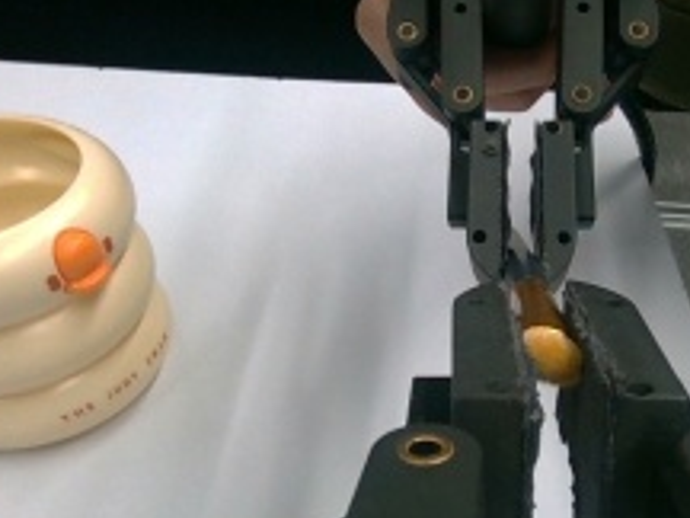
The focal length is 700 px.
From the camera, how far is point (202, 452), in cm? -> 29.3 centimetres
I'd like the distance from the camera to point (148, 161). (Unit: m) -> 0.443 metres
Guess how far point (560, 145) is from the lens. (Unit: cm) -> 16.6 centimetres
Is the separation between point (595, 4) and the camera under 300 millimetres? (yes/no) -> yes
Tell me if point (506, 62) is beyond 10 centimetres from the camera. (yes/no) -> yes
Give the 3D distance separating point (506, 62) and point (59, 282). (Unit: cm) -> 16.3 centimetres
